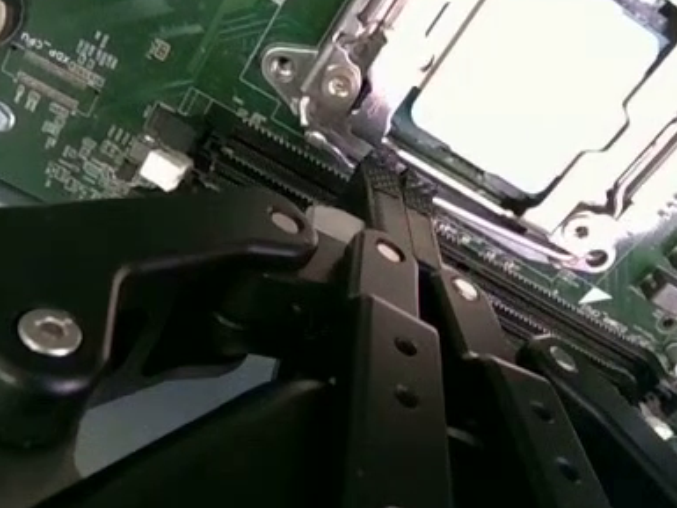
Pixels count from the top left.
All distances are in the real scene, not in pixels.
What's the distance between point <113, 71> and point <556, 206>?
roughly 4.3 inches
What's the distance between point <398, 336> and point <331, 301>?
roughly 0.8 inches
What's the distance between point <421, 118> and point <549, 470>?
roughly 3.6 inches
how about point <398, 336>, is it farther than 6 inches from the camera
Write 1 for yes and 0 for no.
0
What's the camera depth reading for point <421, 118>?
roughly 6.1 inches
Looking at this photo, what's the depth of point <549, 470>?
roughly 3.2 inches
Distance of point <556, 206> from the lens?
roughly 6.6 inches
